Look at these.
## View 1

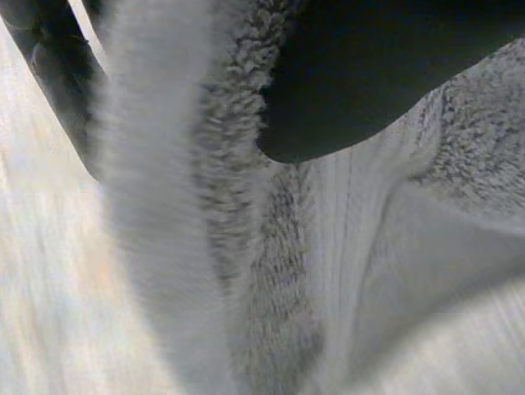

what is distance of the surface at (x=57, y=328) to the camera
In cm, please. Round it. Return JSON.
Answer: {"result_cm": 50}
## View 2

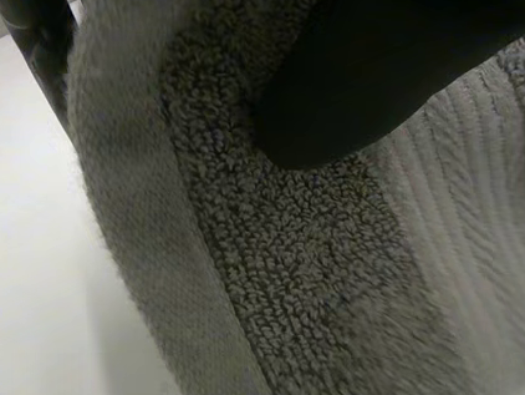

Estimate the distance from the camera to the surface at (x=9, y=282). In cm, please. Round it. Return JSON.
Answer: {"result_cm": 30}
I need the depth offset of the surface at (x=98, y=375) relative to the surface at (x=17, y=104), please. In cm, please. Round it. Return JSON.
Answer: {"result_cm": -22}
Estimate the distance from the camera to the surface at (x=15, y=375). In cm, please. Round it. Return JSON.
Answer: {"result_cm": 25}
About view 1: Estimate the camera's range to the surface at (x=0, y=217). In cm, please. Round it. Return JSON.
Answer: {"result_cm": 51}
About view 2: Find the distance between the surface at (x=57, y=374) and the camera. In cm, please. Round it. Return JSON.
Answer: {"result_cm": 25}
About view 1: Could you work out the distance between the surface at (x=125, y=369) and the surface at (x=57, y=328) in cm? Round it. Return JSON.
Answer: {"result_cm": 8}
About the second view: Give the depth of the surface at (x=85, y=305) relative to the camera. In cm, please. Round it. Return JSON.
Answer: {"result_cm": 27}
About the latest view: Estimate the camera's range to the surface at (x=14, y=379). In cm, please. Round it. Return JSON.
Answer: {"result_cm": 25}
